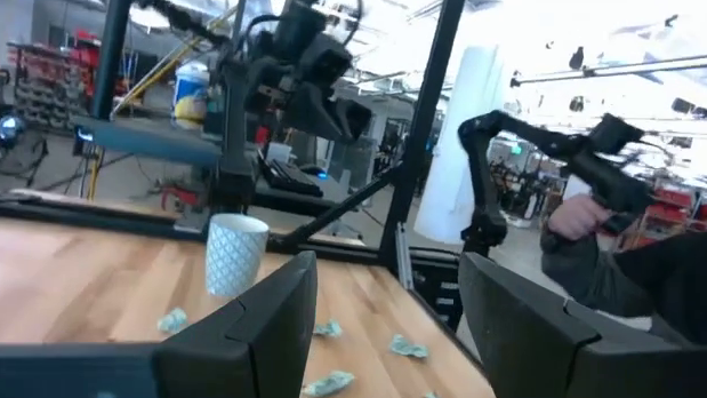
Which one is closer up, the spot at (x=145, y=138) or the spot at (x=30, y=254)? Answer in a sentence.
=> The spot at (x=30, y=254) is nearer the lens.
I need the actual distance from the spot at (x=524, y=85) to the spot at (x=30, y=254), not the on-screen one. In centimeters, please. Tell me briefly.
=> approx 498.9 centimeters
What's the distance to the spot at (x=369, y=254) from the camera position, in centimeters? Tell me briefly.
=> Maybe 77.9 centimeters.
How distant is the spot at (x=369, y=254) from the spot at (x=440, y=385), in centimeters? Answer in a sentence.
=> They're about 38.1 centimeters apart.
Which is at less depth: the spot at (x=524, y=85) or the spot at (x=344, y=348)? Tell me briefly.
=> The spot at (x=344, y=348), it seems.
